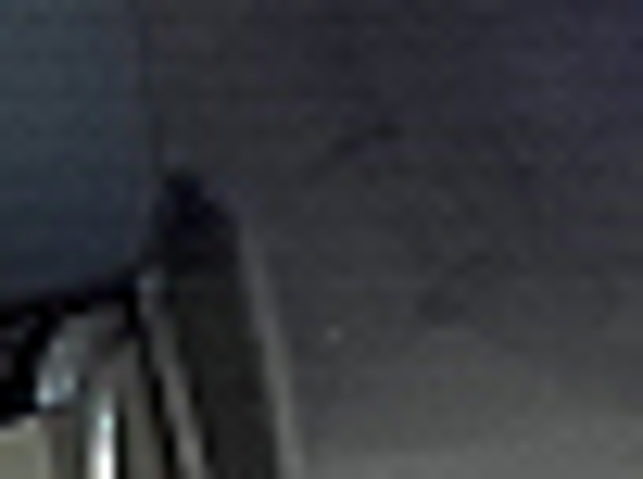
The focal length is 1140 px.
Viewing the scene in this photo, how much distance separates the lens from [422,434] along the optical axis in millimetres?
437

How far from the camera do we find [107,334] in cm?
43.5

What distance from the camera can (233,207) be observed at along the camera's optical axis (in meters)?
0.455

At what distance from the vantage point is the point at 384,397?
44.0 centimetres

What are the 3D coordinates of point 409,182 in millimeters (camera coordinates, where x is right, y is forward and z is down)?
(32, 441, -21)

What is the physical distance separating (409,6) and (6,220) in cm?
21.1

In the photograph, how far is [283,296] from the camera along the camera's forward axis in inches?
17.68

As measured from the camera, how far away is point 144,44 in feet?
1.540

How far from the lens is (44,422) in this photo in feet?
1.262

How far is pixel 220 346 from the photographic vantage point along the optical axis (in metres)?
0.452

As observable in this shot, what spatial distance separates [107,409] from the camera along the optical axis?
409 millimetres

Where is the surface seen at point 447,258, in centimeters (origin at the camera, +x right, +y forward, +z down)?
(4.5, 43.7, 0.7)

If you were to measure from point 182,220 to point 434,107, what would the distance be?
4.26 inches

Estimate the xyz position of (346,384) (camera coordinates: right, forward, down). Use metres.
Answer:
(0.009, 0.443, 0.056)
